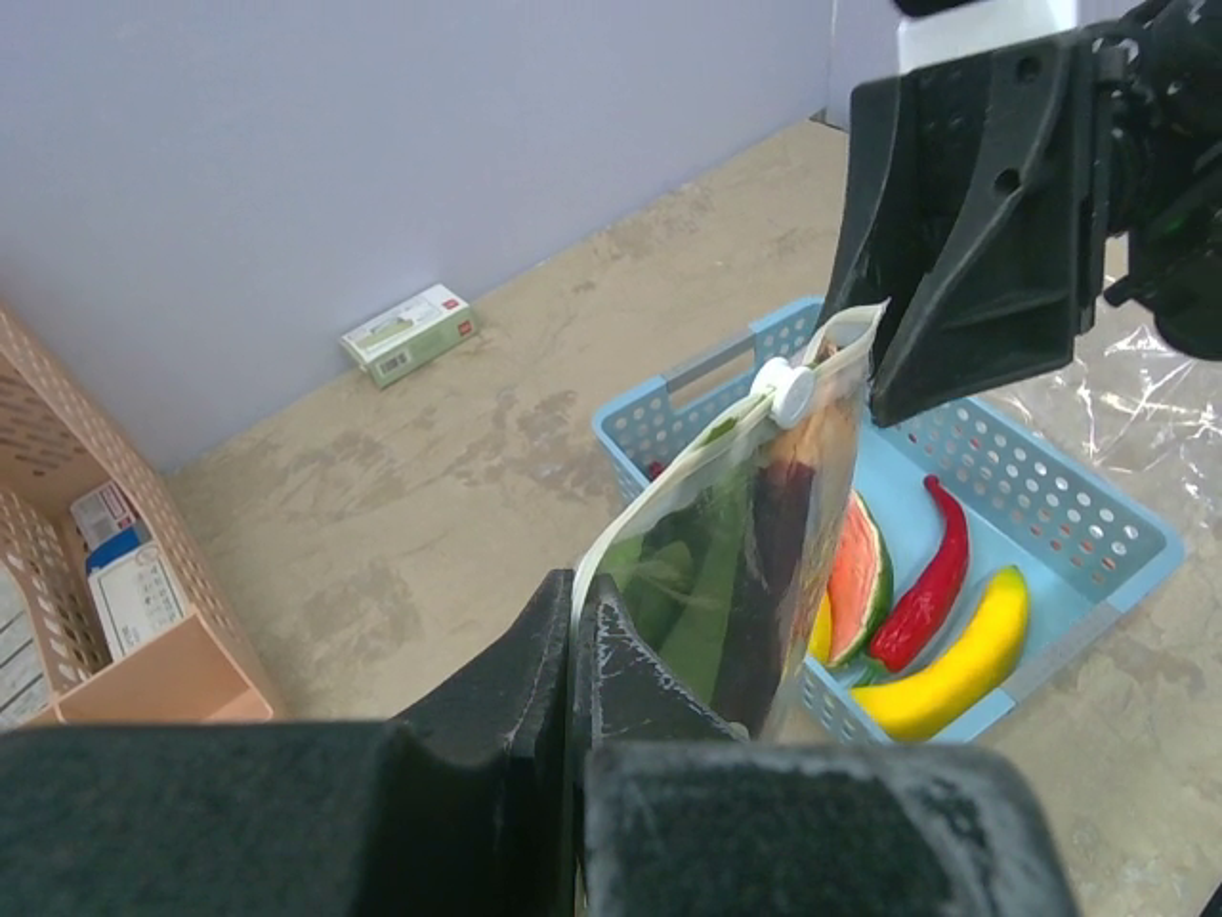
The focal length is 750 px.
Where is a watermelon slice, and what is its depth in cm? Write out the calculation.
Location: (860, 583)
Endpoints: (861, 495), (861, 648)
Apparent size = 648 - 495 = 153 px
True size ≈ 9.8 cm
Depth = focal length · true size / apparent size = 750 · 9.8 / 153 = 48.0 cm
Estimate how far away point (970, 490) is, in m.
0.511
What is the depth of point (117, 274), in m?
0.548
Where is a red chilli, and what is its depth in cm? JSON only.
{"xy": [923, 610], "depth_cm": 44.3}
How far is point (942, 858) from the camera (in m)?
0.029
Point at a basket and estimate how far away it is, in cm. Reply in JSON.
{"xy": [1089, 549], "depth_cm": 44.8}
